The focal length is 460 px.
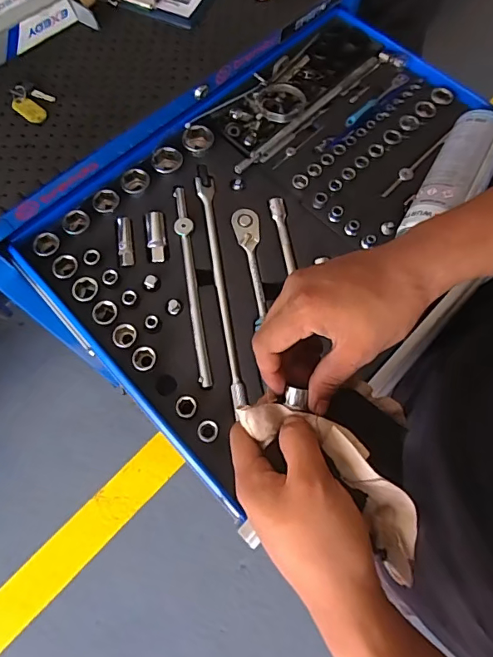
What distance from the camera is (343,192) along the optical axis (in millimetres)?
558

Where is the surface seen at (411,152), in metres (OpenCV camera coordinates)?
(0.215, -0.232, 0.586)

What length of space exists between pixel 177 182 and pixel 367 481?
16.07 inches

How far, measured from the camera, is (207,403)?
483mm

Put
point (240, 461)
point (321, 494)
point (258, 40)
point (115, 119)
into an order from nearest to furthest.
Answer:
point (321, 494), point (240, 461), point (115, 119), point (258, 40)

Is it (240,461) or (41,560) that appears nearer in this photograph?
(240,461)

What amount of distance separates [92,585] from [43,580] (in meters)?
0.122

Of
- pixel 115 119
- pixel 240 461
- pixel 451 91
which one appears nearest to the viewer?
pixel 240 461

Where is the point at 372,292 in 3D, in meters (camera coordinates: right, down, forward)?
(0.084, -0.027, 0.315)

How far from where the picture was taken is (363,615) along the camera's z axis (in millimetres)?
286

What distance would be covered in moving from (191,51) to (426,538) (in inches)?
22.56

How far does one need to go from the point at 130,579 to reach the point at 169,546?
0.114 metres

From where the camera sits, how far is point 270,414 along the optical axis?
0.349m

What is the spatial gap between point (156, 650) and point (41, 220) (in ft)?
3.677

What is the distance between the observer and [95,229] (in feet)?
1.746

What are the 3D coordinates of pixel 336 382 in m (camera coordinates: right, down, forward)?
(0.064, 0.035, 0.345)

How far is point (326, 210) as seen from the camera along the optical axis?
0.553 meters

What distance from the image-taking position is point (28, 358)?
1393mm

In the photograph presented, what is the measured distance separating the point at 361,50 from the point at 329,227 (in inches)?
11.90

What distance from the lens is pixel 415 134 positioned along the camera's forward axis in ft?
1.938

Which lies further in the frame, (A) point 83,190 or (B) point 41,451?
(B) point 41,451

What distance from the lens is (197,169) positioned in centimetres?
57.1

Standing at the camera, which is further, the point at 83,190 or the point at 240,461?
the point at 83,190
